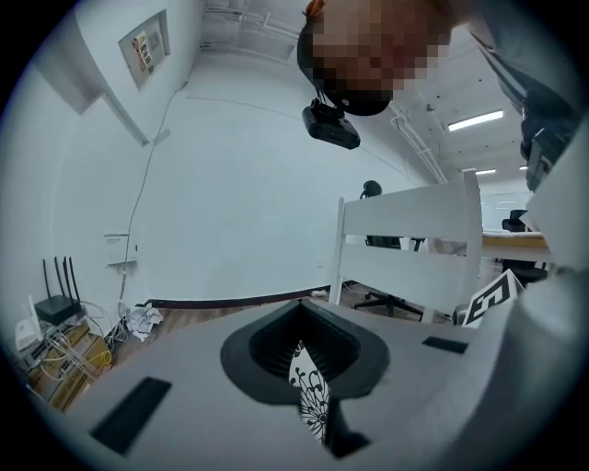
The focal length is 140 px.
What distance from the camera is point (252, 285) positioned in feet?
3.98

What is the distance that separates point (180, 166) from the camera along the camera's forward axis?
894 mm

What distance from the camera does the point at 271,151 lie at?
1229 millimetres

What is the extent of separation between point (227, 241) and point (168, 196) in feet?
2.06

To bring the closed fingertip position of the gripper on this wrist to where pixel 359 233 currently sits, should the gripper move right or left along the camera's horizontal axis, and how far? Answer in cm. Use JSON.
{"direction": "right", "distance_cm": 17.5}

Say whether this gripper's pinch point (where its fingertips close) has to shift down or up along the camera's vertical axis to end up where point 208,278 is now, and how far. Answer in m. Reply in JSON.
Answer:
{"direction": "down", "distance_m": 0.323}

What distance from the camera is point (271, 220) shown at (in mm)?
1260

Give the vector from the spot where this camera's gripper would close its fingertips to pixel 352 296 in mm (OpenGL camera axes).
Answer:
(541, -559, -1131)

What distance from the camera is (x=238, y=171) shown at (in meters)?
1.11

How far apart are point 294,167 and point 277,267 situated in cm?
100.9

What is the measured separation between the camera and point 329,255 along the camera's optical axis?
1.57 metres

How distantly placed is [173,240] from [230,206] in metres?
0.55

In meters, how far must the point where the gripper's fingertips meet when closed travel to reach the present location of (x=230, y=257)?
1.17

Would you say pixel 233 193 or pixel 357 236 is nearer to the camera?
pixel 233 193

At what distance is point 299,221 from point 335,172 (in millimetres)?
776

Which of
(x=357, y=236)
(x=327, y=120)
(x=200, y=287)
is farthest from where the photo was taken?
(x=357, y=236)

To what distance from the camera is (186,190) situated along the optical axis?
93.3cm

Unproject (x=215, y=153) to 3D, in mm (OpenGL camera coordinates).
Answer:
(-709, 713, -1015)

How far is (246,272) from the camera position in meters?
1.18

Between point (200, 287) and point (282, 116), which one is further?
point (282, 116)

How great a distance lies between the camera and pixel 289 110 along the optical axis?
1276 mm

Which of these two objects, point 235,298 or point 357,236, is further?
point 357,236

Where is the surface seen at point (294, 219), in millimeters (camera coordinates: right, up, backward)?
(-28, 148, -1360)

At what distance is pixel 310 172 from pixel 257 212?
2.375 feet

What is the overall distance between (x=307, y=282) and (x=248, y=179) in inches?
47.11

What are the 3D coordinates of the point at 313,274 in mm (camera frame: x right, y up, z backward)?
(181, -444, -1487)

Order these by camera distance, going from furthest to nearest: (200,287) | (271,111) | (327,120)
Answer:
(271,111)
(200,287)
(327,120)
